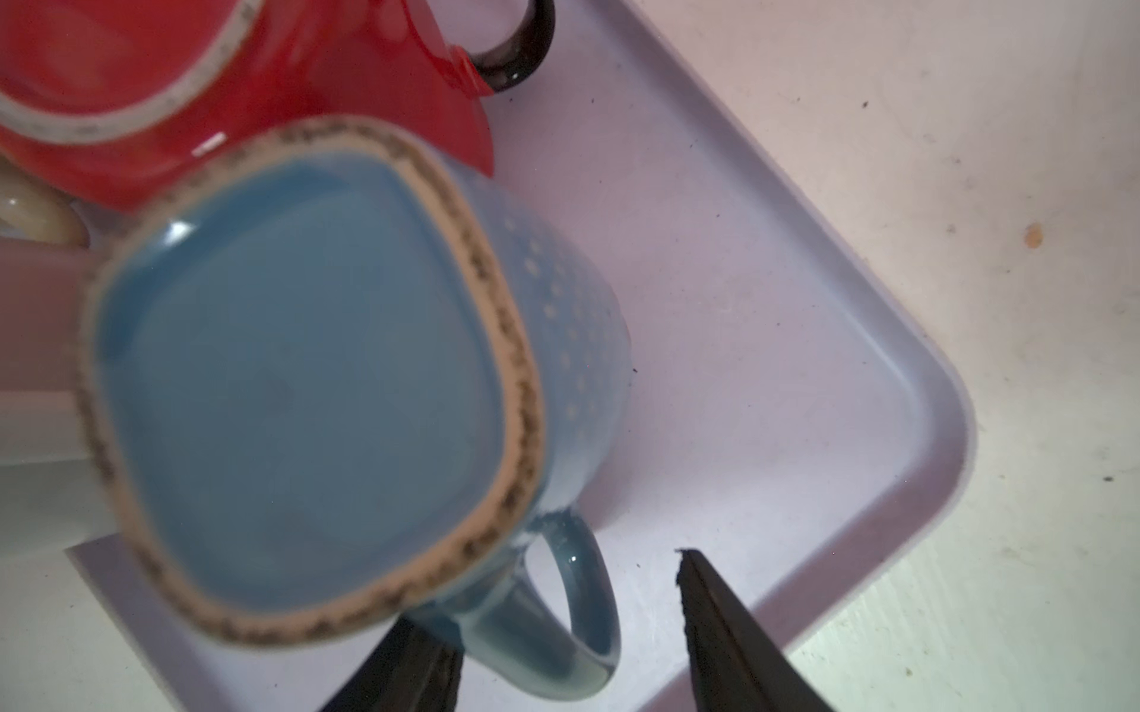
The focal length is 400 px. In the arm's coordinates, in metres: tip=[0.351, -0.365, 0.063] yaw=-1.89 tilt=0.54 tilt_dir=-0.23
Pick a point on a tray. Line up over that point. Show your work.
Tray: pixel (793, 451)
Spot straight below the gripper: (577, 512)
Error right in the image: about 0.074 m
Error up in the image: about 0.020 m
Image right, in the arm's axes = (cos(yaw), sin(yaw)) = (cos(-1.89), sin(-1.89)) = (-0.314, -0.949)
Image up, in the arm's axes = (-sin(yaw), cos(yaw)) = (0.949, -0.314)
Move = error right * image right + error up * image up = 0.074 * (-0.314, -0.949) + 0.020 * (0.949, -0.314) = (-0.004, -0.077) m
New position = tip + move = (0.351, -0.365) + (-0.004, -0.077) = (0.347, -0.442) m
Distance to move = sqrt((-0.004)^2 + (-0.077)^2) = 0.077 m
Lined up to begin with (within 0.02 m)? 0.077 >= 0.02, so no
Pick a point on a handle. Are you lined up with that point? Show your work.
Handle: pixel (504, 65)
Spot straight below the gripper: (577, 512)
Error right in the image: about -0.023 m
Error up in the image: about 0.143 m
Image right, in the arm's axes = (cos(yaw), sin(yaw)) = (cos(-1.89), sin(-1.89)) = (-0.314, -0.949)
Image up, in the arm's axes = (-sin(yaw), cos(yaw)) = (0.949, -0.314)
Move = error right * image right + error up * image up = -0.023 * (-0.314, -0.949) + 0.143 * (0.949, -0.314) = (0.143, -0.023) m
New position = tip + move = (0.351, -0.365) + (0.143, -0.023) = (0.494, -0.388) m
Distance to move = sqrt(0.143^2 + (-0.023)^2) = 0.145 m
Lined up (within 0.02 m)? 0.145 >= 0.02, so no
